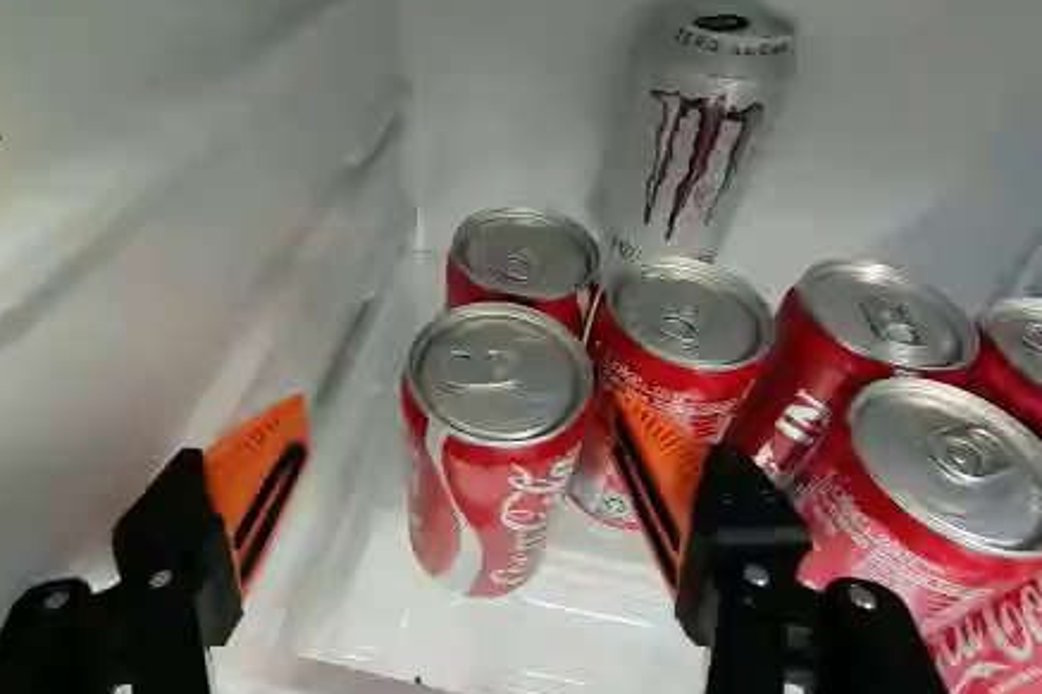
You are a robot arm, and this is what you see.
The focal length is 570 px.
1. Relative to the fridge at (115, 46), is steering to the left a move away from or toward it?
toward
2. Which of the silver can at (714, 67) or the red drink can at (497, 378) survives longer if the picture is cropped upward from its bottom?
the silver can
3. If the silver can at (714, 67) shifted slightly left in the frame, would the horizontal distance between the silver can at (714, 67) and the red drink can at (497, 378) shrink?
yes
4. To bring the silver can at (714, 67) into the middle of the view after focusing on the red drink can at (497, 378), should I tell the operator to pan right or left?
right
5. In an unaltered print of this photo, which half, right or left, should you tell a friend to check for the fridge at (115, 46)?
left
